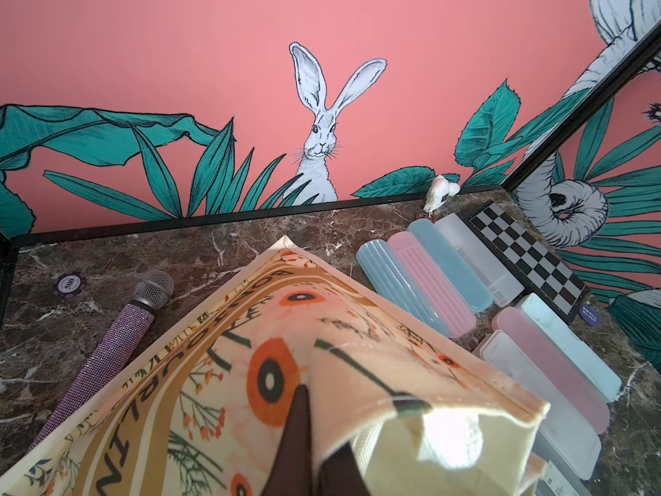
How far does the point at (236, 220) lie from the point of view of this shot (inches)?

21.5 inches

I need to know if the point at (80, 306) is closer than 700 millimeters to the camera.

yes

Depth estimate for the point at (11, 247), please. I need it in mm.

409 millimeters

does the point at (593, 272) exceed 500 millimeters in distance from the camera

yes

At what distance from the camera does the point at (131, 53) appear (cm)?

30.4 centimeters

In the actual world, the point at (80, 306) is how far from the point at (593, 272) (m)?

1.105 meters

